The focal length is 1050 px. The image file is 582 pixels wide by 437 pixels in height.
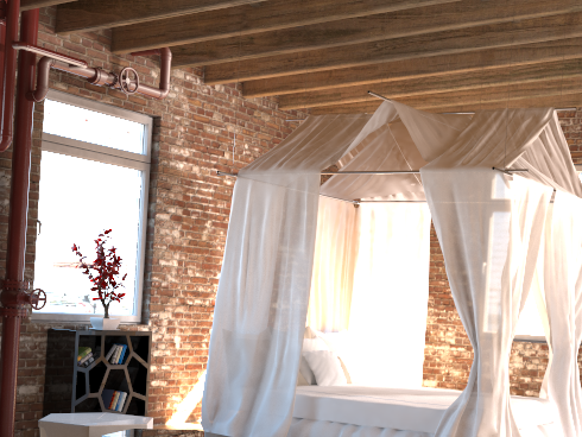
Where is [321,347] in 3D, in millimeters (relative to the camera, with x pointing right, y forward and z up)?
(252, 8650, -1065)

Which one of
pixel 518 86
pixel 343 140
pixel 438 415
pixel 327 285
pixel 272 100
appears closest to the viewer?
pixel 438 415

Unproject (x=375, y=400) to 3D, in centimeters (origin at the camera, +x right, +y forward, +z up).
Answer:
(60, 735, -129)

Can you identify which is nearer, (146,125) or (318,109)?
(146,125)

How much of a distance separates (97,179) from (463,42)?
317 cm

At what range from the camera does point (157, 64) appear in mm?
9326

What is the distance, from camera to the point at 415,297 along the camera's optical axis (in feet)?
30.1

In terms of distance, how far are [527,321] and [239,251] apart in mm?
3811

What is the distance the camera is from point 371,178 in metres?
9.06

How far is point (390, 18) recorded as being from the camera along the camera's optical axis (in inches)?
319

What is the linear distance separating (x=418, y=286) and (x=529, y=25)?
2.45 m

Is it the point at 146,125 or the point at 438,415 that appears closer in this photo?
the point at 438,415

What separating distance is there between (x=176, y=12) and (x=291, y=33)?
1.19 m

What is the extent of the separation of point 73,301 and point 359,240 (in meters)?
2.58

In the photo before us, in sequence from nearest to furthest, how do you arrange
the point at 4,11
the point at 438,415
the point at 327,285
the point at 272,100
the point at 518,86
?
1. the point at 438,415
2. the point at 4,11
3. the point at 327,285
4. the point at 518,86
5. the point at 272,100

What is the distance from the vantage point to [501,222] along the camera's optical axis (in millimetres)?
6838

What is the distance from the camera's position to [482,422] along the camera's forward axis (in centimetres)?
668

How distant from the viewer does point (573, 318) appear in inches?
314

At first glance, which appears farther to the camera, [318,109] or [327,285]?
[318,109]

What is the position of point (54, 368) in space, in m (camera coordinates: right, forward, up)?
(-1.80, 8.22, -1.16)

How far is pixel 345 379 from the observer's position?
8450 millimetres

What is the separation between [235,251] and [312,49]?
70.9 inches

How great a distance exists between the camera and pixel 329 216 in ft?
30.2
